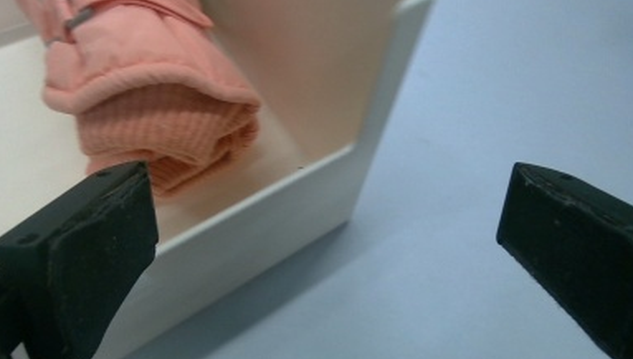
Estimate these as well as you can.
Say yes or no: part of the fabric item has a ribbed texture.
Yes, it does.

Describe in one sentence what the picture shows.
A peach-pink padded fabric item with a ribbed end lies in an open white box on a pale bluish surface, with two dark gripper fingers at the edges of the view.

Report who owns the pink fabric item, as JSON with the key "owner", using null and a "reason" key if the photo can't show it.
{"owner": null, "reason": "The photo does not show who owns the item."}

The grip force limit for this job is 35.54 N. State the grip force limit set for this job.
The grip force limit is 35.54 N.

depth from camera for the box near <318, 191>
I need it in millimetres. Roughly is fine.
About 155 millimetres

